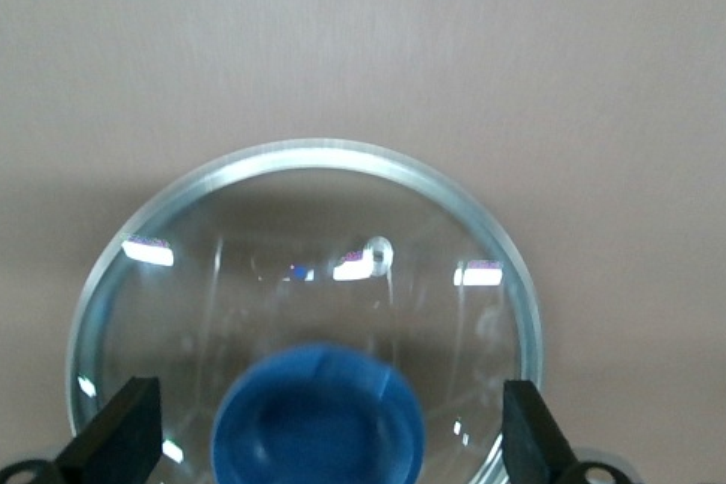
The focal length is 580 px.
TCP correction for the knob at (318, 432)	0.2 in to the left, 0.7 in down
